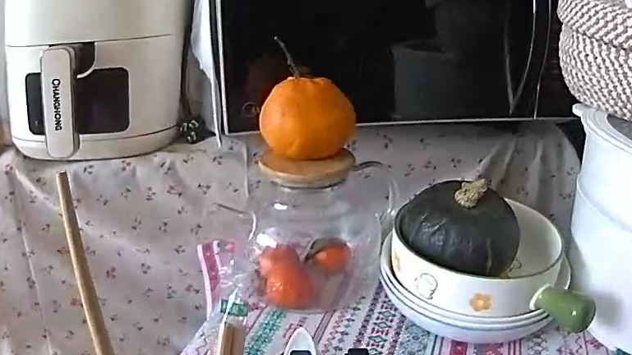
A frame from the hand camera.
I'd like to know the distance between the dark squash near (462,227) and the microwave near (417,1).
263mm
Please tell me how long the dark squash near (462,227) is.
103mm
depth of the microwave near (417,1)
490mm
